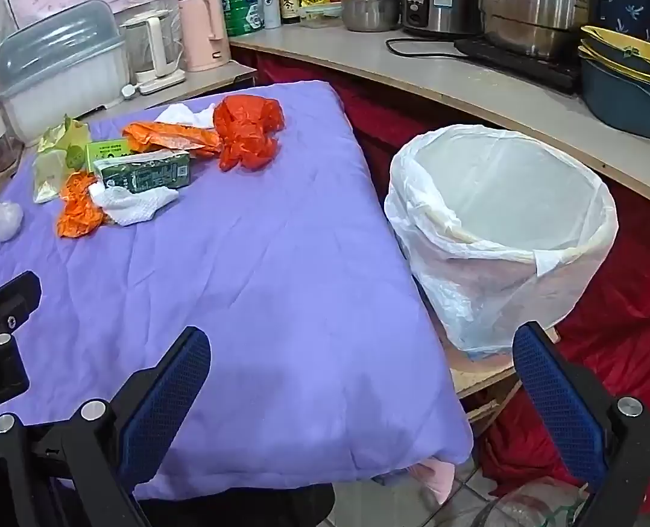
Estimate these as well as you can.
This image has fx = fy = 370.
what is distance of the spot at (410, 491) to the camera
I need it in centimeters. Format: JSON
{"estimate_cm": 78.7}
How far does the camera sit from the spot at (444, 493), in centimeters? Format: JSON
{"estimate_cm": 28.4}
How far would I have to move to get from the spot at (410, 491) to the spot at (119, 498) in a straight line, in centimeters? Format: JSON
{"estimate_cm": 93.7}
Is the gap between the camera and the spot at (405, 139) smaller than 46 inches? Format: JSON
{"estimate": true}
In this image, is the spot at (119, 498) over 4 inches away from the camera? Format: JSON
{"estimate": false}
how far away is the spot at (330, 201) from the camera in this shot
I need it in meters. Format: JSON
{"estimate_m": 0.412}
